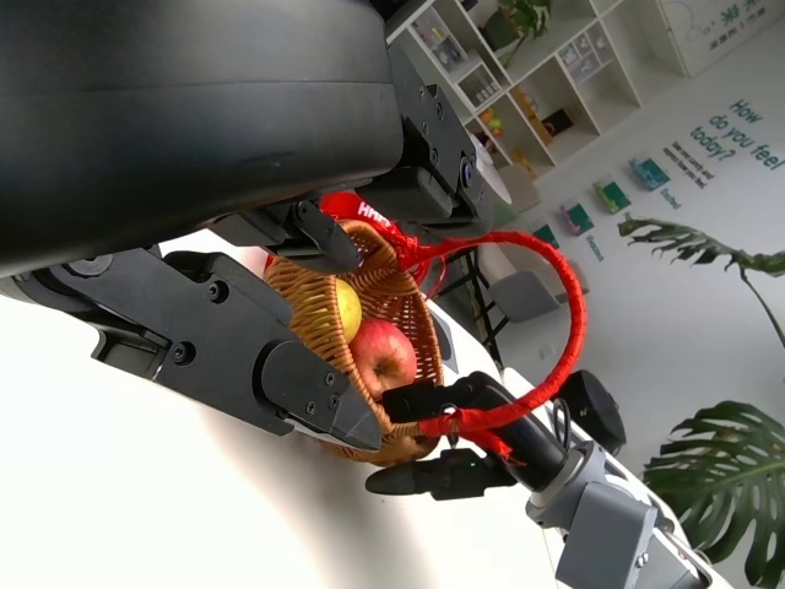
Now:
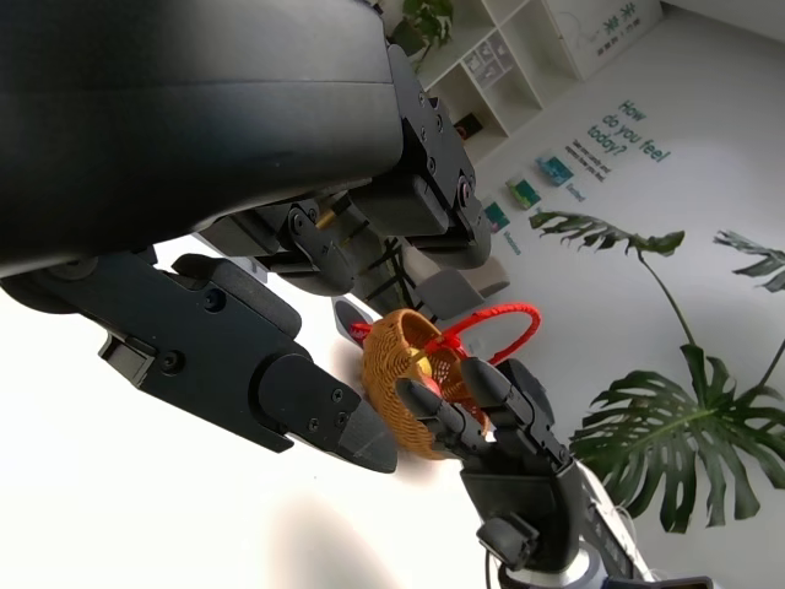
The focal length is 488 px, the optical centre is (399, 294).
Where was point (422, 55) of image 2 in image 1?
[515, 48]
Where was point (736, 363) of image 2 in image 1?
out of view
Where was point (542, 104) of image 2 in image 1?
[641, 102]
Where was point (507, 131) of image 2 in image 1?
[599, 129]
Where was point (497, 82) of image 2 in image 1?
[593, 77]
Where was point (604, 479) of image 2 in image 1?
[681, 515]
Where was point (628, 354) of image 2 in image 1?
[720, 381]
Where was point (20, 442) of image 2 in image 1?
[95, 450]
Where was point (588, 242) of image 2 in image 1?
[683, 255]
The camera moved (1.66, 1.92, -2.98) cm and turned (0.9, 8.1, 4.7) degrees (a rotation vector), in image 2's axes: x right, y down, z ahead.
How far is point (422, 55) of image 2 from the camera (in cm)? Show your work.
Same point in image 1: (515, 48)
Lens distortion: small
Corrected for the turn = (515, 48) rotated by (-0.9, -8.1, -4.7) degrees = (424, 57)
Shift in x = 424 - 422 = 2 px, too small to triangulate
Depth by eye ≈ 365.1 cm
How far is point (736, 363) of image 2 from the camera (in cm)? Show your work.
Same point in image 1: out of view, so can't triangulate
Depth by eye ≈ 232.1 cm
